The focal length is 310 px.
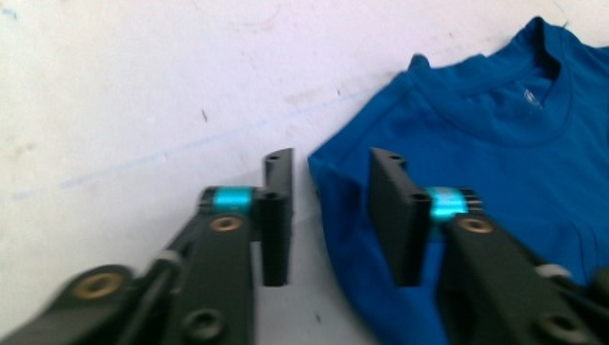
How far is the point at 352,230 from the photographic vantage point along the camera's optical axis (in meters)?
0.101

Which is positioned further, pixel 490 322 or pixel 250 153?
pixel 250 153

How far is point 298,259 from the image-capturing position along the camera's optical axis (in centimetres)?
10.9

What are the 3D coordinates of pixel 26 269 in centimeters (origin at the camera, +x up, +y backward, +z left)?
(-2.8, -9.0, 8.0)

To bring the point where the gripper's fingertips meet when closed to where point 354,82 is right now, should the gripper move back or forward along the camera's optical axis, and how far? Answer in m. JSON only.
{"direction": "forward", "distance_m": 0.050}

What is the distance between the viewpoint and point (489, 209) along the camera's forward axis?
0.441 feet

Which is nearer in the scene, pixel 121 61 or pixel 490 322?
pixel 490 322

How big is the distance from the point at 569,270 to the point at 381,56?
0.134 metres

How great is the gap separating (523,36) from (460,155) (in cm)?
12.7

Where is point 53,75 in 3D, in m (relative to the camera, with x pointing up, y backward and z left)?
(0.039, -0.124, 0.100)

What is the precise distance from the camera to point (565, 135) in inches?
6.84

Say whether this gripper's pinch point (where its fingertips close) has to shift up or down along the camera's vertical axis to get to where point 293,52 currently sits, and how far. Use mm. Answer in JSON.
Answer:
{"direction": "up", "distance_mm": 65}

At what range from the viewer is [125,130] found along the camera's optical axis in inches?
4.68

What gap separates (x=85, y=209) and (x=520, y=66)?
24.4cm

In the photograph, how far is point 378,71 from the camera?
0.170 m

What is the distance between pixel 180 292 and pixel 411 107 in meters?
0.130

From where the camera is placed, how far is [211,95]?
13.6 cm

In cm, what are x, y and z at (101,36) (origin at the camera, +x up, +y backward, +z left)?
(6.1, -13.9, 9.2)

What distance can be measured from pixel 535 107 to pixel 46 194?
0.765ft

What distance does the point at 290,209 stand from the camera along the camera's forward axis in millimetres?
86

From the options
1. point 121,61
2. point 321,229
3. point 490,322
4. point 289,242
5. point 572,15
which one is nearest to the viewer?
point 490,322

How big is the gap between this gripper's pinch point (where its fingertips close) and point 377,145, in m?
0.036

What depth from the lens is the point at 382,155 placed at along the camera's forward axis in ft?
0.328

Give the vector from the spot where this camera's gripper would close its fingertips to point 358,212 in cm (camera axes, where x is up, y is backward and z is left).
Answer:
(-1.1, 0.6, -0.8)

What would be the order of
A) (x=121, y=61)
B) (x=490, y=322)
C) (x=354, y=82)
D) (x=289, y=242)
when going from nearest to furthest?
(x=490, y=322) → (x=289, y=242) → (x=121, y=61) → (x=354, y=82)

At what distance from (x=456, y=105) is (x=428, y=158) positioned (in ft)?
0.113

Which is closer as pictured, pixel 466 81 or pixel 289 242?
pixel 289 242
